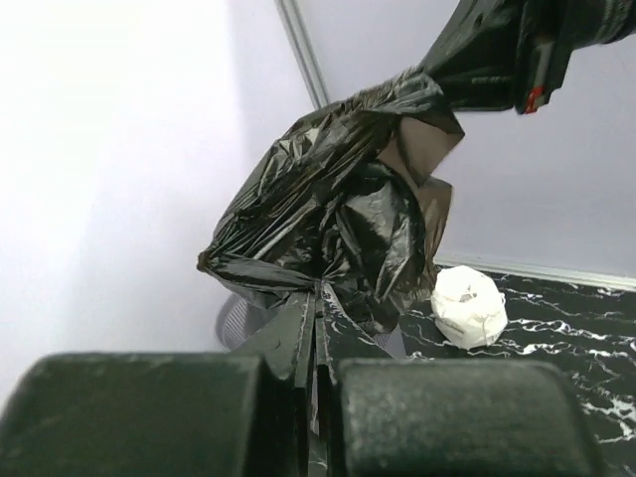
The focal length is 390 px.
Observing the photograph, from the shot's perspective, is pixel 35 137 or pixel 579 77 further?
pixel 579 77

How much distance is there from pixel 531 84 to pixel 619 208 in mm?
635

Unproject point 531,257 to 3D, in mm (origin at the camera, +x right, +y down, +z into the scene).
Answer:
(484, 36, 880)

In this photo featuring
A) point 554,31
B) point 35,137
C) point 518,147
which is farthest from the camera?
point 518,147

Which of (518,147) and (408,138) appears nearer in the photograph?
(408,138)

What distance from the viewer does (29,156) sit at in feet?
1.536

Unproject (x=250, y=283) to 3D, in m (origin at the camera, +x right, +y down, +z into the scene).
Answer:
(-0.035, 0.021, 0.200)

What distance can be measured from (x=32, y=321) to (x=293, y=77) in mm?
632

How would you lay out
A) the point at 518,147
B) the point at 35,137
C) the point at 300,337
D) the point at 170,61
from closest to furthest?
the point at 300,337, the point at 35,137, the point at 170,61, the point at 518,147

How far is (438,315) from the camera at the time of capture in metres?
0.723

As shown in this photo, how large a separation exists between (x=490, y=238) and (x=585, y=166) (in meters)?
0.265

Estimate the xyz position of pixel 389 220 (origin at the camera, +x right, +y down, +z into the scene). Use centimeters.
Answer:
(4.1, -1.3, 22.7)

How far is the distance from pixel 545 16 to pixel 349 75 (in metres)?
0.639

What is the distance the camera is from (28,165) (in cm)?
46.8

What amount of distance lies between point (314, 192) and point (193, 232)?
477mm

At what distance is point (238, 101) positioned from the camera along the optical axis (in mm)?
703

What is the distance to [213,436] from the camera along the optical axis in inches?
1.29

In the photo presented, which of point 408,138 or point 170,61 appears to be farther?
point 170,61

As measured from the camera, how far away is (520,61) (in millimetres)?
222

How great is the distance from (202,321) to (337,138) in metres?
0.542

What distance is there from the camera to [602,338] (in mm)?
680

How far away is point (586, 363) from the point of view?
2.158 ft

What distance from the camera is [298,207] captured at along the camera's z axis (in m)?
0.218
